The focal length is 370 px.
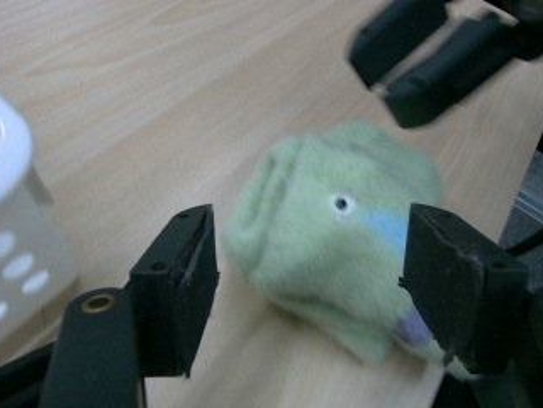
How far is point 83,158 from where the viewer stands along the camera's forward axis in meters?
0.184

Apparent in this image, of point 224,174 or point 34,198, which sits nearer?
point 34,198

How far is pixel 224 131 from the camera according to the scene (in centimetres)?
20.9

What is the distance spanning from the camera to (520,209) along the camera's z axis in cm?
111.7

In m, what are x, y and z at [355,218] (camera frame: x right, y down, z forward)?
(0.030, 0.005, 0.131)

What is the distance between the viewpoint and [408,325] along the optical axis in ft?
0.414

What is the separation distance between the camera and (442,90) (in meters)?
0.115

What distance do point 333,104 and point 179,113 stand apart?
97 mm

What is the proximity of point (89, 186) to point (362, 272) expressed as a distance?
0.432 feet

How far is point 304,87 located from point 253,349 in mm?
166

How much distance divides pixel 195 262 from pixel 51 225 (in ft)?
0.211

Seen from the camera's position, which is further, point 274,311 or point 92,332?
point 274,311

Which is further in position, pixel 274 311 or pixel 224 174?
pixel 224 174

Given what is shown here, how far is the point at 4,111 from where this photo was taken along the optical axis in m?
0.089

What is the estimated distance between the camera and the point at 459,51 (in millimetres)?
111

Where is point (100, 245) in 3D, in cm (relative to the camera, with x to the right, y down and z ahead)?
(-7.4, 1.8, 16.2)

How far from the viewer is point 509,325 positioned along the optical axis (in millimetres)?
66
